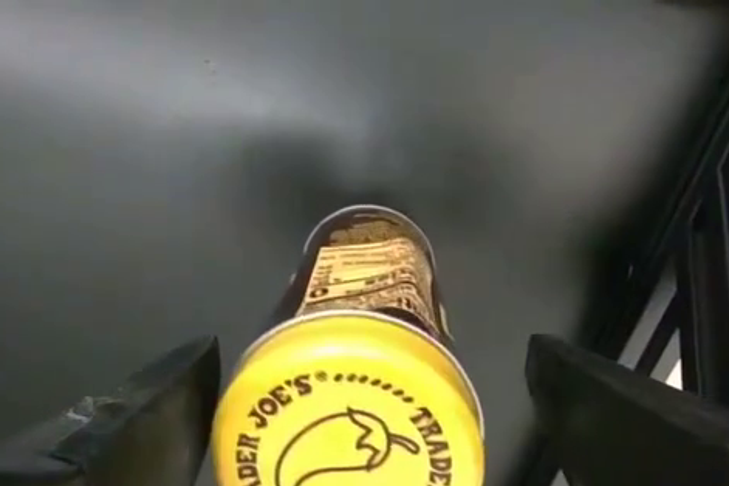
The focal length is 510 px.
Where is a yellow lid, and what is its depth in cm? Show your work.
Position in the image: (349, 438)
Endpoints: (212, 432), (480, 435)
Span in the image = sqrt((480 - 212)^2 + (435 - 432)^2) = 268 px
Real span: about 4.6 cm
Distance from the camera = focal length * real span / span in the image = 510 * 4.6 / 268 = 8.8 cm
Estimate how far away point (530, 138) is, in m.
0.17
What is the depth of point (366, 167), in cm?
17.9
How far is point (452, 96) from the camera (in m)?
0.17
